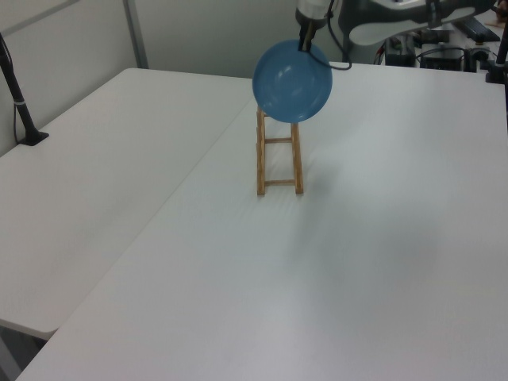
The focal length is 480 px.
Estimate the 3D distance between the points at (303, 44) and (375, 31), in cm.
24.7
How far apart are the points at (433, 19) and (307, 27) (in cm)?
28.7
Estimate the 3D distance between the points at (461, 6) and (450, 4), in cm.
2.0
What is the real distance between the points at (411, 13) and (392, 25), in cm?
3.7
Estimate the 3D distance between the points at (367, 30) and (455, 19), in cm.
15.0
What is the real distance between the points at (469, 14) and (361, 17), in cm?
18.0
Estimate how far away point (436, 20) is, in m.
0.833
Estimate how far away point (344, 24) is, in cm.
87.0
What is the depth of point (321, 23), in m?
1.020
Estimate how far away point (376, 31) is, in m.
0.854
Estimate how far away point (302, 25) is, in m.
1.037
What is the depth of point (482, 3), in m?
0.796
